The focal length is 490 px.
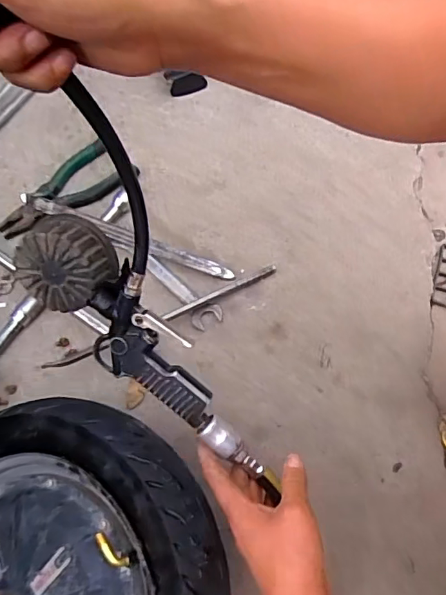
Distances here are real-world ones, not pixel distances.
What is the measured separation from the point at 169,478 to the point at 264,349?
0.854 feet

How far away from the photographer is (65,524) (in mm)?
410

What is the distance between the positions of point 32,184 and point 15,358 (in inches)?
9.82

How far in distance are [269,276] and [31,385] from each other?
0.327 metres

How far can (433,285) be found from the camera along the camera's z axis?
63.9 centimetres

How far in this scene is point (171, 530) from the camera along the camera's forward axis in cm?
36.8

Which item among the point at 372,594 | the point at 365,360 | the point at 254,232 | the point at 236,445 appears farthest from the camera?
the point at 254,232

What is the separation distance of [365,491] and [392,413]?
9.9 centimetres

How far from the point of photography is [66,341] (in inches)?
25.35

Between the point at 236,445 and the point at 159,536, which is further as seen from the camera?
the point at 236,445

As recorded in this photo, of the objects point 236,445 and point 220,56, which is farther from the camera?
point 236,445

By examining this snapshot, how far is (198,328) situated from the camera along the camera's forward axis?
2.084 feet

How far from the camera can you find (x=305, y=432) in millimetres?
572

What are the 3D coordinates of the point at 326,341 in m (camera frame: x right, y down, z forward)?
(0.136, 0.058, 0.616)

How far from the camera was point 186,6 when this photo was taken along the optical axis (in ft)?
0.800

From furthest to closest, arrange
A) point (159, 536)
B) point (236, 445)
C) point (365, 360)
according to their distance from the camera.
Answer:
point (365, 360), point (236, 445), point (159, 536)

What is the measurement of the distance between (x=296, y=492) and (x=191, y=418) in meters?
0.117

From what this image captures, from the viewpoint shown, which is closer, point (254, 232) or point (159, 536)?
point (159, 536)

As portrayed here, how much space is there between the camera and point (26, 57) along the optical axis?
0.262 m

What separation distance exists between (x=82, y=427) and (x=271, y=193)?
0.422 metres

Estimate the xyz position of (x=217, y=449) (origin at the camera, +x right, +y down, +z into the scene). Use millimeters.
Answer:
(-3, 135, 425)

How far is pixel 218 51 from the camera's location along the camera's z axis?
27.0 cm

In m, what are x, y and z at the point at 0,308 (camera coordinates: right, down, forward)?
(-0.279, 0.019, 0.680)
